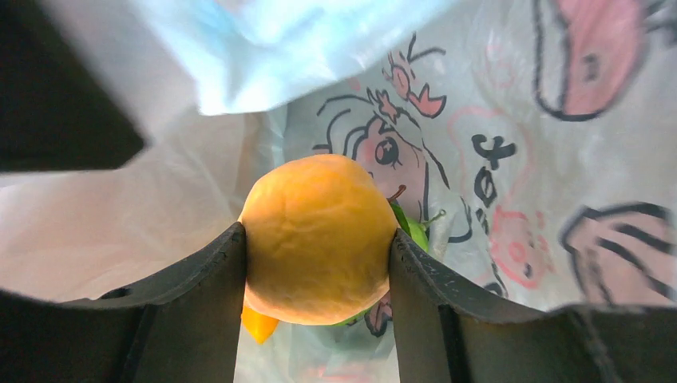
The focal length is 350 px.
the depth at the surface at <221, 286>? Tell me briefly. The surface at <221, 286> appears at a camera distance of 107 mm.
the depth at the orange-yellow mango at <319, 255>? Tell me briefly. The orange-yellow mango at <319, 255> appears at a camera distance of 123 mm.
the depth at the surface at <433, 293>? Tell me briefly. The surface at <433, 293> appears at a camera distance of 87 mm.
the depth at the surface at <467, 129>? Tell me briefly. The surface at <467, 129> appears at a camera distance of 177 mm.
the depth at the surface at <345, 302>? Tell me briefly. The surface at <345, 302> appears at a camera distance of 130 mm.
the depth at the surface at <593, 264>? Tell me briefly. The surface at <593, 264> appears at a camera distance of 119 mm.
